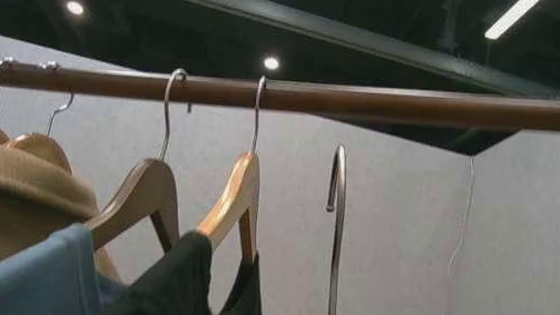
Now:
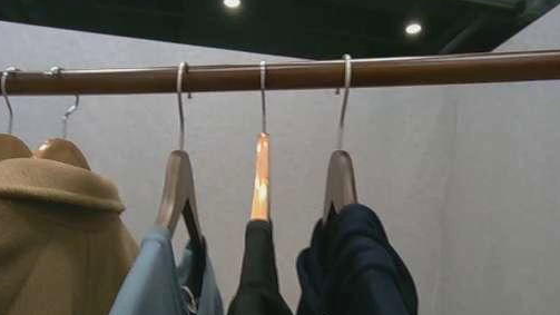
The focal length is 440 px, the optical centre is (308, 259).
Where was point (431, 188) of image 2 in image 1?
[439, 259]
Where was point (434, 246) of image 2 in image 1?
out of view
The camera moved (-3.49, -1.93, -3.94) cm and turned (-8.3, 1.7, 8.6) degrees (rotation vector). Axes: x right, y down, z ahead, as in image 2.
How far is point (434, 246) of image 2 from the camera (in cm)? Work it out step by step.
In image 1: out of view, so can't triangulate
Depth ≈ 108.5 cm
